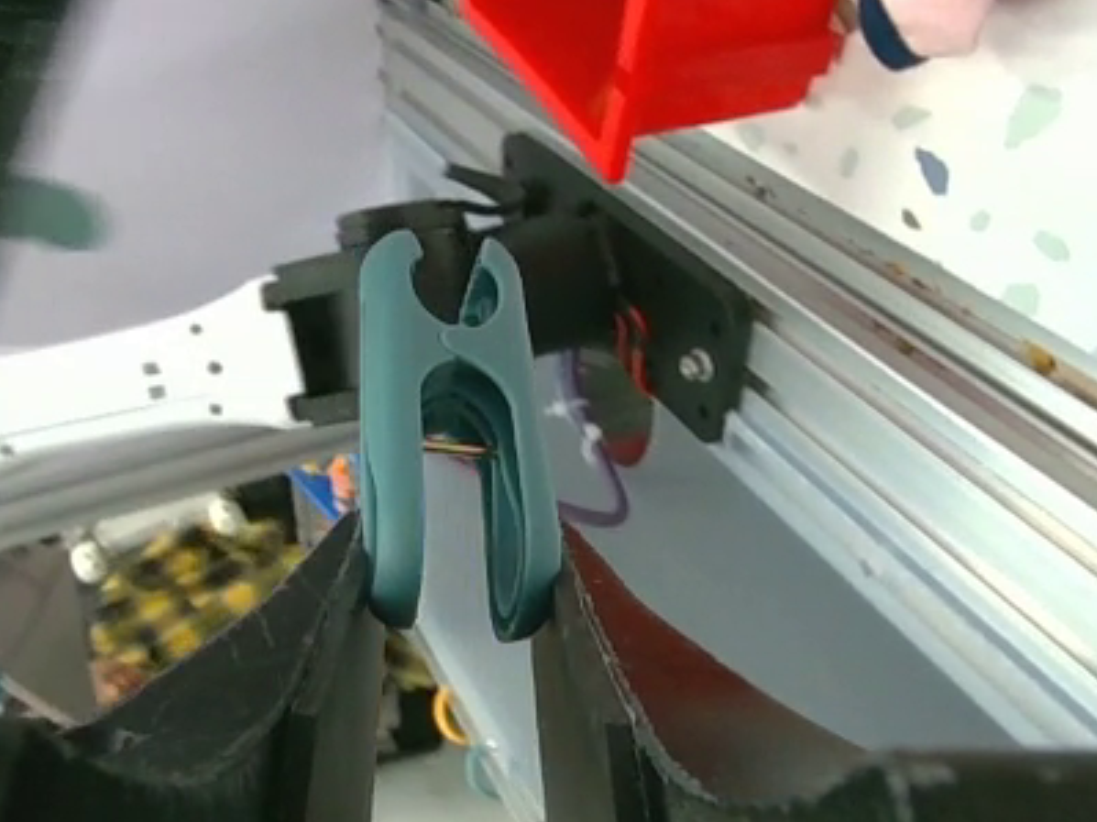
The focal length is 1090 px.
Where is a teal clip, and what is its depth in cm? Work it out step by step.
Location: (457, 380)
Opposite edges: (364, 435), (540, 435)
Size in the image = 540 - 364 = 176 px
Physical size ≈ 2.1 cm
Depth = focal length × physical size / size in the image = 1090 × 2.1 / 176 = 13.0 cm
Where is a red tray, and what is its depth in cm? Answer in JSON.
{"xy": [713, 31], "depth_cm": 31.2}
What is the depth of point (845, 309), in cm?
37.5
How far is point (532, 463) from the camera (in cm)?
12.8
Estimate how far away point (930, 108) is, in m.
0.310
